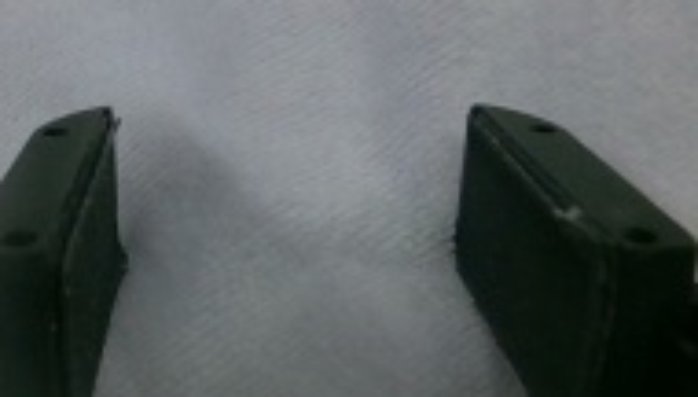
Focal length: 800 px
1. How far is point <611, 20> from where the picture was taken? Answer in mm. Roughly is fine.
145
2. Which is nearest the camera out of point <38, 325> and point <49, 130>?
point <38, 325>
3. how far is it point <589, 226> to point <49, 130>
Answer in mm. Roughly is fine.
64
